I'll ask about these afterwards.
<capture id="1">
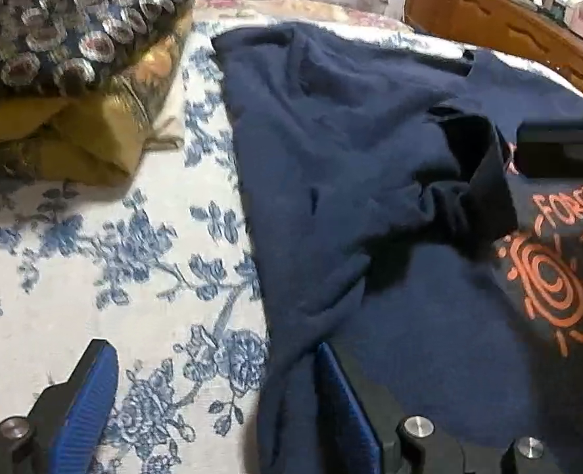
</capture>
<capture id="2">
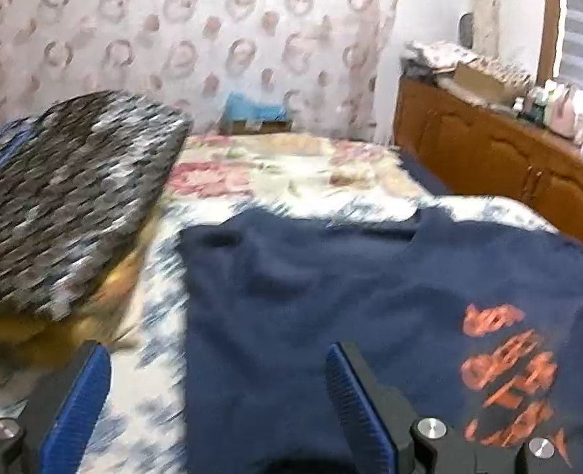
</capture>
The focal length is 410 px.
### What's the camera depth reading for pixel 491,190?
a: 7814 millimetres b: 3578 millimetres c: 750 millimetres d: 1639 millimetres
d

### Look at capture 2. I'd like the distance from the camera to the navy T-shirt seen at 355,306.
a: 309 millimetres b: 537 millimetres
a

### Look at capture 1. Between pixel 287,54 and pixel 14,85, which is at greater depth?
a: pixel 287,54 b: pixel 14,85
a

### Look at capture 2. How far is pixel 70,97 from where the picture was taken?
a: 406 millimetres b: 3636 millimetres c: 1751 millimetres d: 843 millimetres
c

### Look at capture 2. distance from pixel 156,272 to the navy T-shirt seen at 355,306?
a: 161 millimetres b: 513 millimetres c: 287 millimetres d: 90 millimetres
a

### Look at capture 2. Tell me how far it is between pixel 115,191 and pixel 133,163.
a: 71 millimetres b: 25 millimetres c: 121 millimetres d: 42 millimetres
d

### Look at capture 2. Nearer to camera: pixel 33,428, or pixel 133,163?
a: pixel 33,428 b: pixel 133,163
a

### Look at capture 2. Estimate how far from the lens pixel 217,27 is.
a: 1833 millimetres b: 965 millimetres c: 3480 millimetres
a

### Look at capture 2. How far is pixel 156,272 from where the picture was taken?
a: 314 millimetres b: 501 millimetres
a

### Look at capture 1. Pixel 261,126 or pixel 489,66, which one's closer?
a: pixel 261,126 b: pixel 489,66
a

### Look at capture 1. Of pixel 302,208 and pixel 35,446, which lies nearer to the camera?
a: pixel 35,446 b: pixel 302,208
a

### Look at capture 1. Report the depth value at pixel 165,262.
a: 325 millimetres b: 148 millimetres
b

